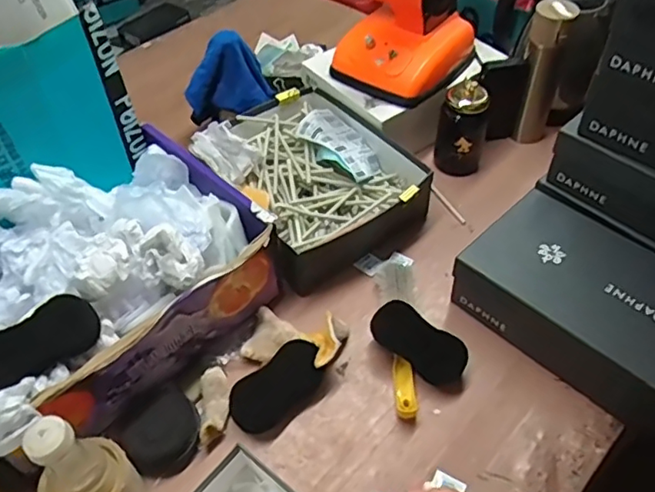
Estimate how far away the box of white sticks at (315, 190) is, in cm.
92.5
